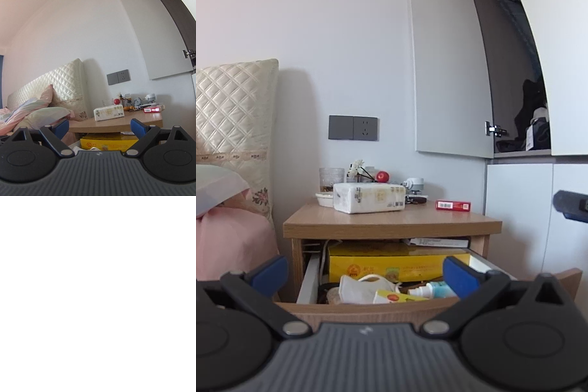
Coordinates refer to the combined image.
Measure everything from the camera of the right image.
point-to-point distance the red flat box at (452, 205)–the white tissue pack at (370, 198) (centimetres) = 20.7
the light wooden nightstand at (389, 223) depth (centimetres) = 39.3
the spot at (427, 184) behind the red flat box at (452, 205) (depth) (centimetres) = 33.4
camera depth of the white tissue pack at (370, 198) (centimetres) = 47.5
